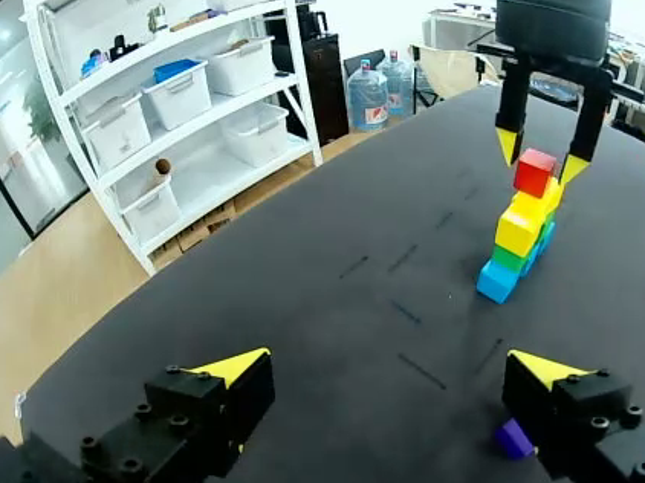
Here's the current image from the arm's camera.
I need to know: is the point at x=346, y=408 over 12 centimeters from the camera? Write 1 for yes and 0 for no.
1
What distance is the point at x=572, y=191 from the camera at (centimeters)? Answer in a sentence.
The point at x=572, y=191 lies at roughly 34.8 centimeters from the camera.
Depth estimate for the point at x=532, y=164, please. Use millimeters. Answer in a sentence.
The depth of the point at x=532, y=164 is 220 millimeters.
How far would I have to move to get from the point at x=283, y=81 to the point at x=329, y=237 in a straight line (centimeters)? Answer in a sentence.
The 3D distance between the point at x=283, y=81 and the point at x=329, y=237 comes to 134.7 centimeters.
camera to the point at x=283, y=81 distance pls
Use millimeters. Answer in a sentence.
The camera sees the point at x=283, y=81 at a depth of 1452 millimeters.
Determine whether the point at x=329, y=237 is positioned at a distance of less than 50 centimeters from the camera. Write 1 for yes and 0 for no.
1
